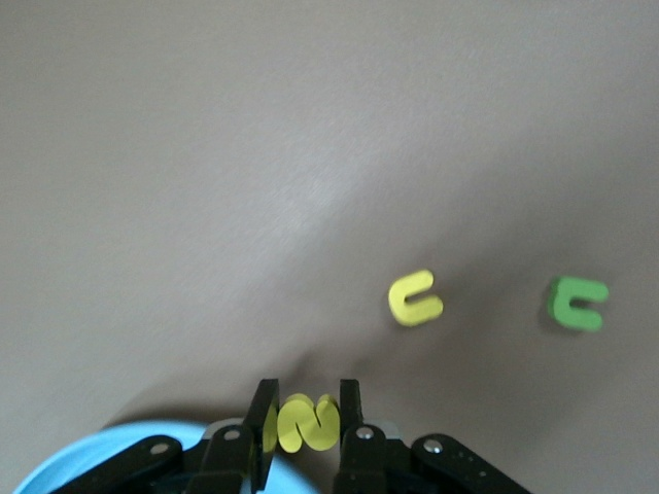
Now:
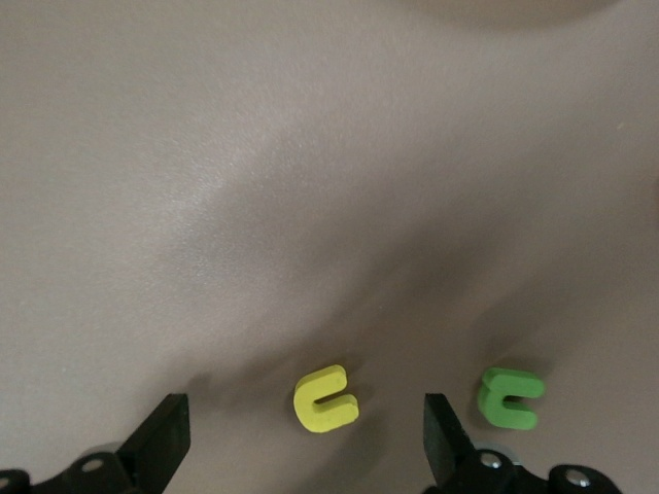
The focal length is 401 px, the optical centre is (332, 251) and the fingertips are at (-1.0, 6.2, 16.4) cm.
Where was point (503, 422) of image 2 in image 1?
[569, 322]
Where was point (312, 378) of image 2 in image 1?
[404, 278]
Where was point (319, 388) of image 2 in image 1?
[410, 285]
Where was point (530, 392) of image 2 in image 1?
[596, 296]
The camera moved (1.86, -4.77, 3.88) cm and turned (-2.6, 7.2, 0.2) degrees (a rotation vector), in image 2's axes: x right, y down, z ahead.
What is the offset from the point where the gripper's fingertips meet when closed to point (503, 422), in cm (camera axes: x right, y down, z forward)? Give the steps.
Match in image 1: (569, 322)
Lens distortion: small
Without the rotation = (569, 322) rotated by (2.6, -7.2, -0.2) degrees = (504, 299)
Disparity in y = 299 - 422 = -123 px
Pixels from centre = 299 - 251 = 48 px
Depth = (focal length * move down - pixels from centre * move ahead) / disparity = (401 * (-4.77) - 48 * 3.88) / (-123) = (-1912.77 - 186.24) / (-123) = -2099.01 / (-123) = 17.1 cm
Right of the camera = (x - centre x) * depth / focal length = (503 - 332) * 17.1 / 401 = 7.3 cm
Down from the camera = (y - centre y) * depth / focal length = (422 - 251) * 17.1 / 401 = 7.3 cm
From the fingertips = (right, down, depth) - fingertips = (7.3, 7.3, 17.1) - (-1.0, 6.2, 16.4) = (8.3, 1.1, 0.7) cm
Between the fingers? no
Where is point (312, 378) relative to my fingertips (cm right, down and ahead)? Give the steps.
Match in image 1: (404, 278)
Lens distortion: small
Without the rotation = (404, 278) rotated by (2.6, -7.2, -0.2) degrees = (353, 259)
Disparity in y = 259 - 378 = -119 px
Pixels from centre = 259 - 251 = 8 px
Depth = (focal length * move down - pixels from centre * move ahead) / disparity = (401 * (-4.77) - 8 * 3.88) / (-119) = (-1912.77 - 31.04) / (-119) = -1943.81 / (-119) = 16.3 cm
Right of the camera = (x - centre x) * depth / focal length = (312 - 332) * 16.3 / 401 = -0.8 cm
Down from the camera = (y - centre y) * depth / focal length = (378 - 251) * 16.3 / 401 = 5.2 cm
From the fingertips = (right, down, depth) - fingertips = (-0.8, 5.2, 16.3) - (-1.0, 6.2, 16.4) = (0.2, -1.0, -0.1) cm
Between the fingers? maybe
